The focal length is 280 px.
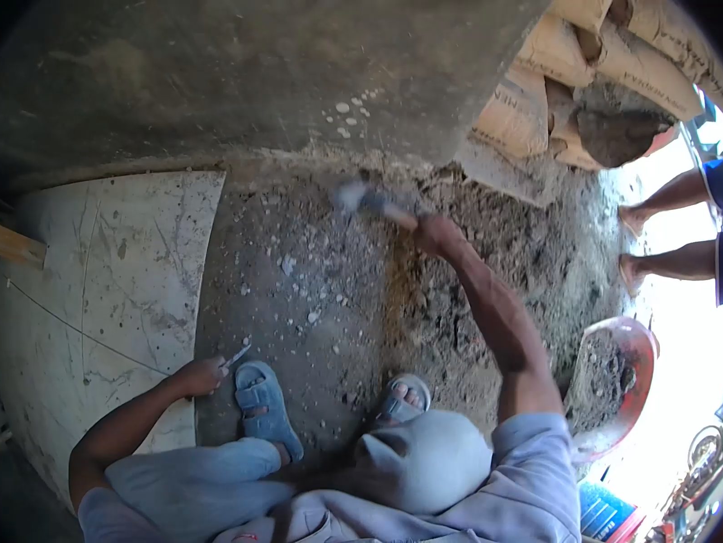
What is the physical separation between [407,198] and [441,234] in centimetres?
16.8

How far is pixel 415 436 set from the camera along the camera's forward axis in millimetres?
213

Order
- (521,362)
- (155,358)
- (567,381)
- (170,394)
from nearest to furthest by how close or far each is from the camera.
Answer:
(521,362)
(170,394)
(155,358)
(567,381)

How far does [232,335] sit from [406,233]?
45.9 centimetres

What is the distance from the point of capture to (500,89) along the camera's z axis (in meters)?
0.353

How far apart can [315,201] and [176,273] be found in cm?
37.3

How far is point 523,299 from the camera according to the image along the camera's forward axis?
1.959ft

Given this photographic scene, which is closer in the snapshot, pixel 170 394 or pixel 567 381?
pixel 170 394

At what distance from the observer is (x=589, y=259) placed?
0.625 metres

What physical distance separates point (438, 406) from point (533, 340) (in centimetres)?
36.2

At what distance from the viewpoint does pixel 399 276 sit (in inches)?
23.42

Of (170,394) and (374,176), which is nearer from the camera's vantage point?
(170,394)

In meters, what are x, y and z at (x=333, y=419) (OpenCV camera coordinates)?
(-0.062, 0.333, 0.562)

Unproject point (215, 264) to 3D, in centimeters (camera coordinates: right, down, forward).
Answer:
(-34.2, -1.9, 58.9)

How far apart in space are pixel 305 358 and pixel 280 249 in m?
0.247

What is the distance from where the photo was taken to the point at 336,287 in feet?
1.950

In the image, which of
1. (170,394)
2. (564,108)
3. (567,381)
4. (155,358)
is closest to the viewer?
(170,394)

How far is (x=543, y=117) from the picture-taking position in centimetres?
37.4

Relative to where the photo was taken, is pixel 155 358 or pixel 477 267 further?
pixel 155 358

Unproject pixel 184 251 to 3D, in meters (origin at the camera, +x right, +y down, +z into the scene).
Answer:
(-0.413, -0.052, 0.554)

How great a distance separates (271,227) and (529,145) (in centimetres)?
57.4

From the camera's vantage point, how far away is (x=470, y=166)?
1.598 feet

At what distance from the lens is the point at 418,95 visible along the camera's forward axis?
0.262m
